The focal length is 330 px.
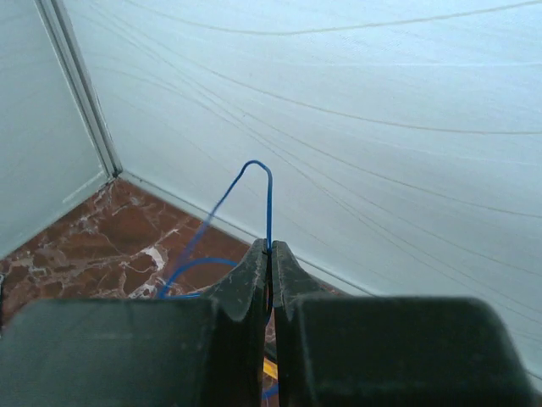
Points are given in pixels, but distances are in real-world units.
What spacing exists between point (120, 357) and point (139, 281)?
631 millimetres

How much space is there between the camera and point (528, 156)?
0.34 meters

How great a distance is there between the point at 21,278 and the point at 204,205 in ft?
1.17

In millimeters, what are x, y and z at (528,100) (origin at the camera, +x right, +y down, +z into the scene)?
(237, -98, 305)

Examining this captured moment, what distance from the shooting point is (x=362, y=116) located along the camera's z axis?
40.2 centimetres

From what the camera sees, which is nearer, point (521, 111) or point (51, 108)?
point (521, 111)

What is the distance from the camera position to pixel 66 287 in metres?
0.59

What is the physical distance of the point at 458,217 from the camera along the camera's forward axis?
16.63 inches

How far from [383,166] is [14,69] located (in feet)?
2.06

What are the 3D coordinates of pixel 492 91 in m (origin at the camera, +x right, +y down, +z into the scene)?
(0.210, -0.109, 0.315)

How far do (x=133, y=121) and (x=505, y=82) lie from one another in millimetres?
612

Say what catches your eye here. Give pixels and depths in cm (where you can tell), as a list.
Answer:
- wires (270,183)
- back wall (381,102): 37.8 cm

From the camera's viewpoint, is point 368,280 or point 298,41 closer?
point 298,41

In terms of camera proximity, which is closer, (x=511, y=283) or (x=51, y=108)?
(x=511, y=283)

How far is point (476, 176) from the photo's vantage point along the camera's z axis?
37.6 cm

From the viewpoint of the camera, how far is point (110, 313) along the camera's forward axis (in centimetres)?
3.3

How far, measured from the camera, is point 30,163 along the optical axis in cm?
65.2

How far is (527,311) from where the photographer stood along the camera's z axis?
18.35 inches
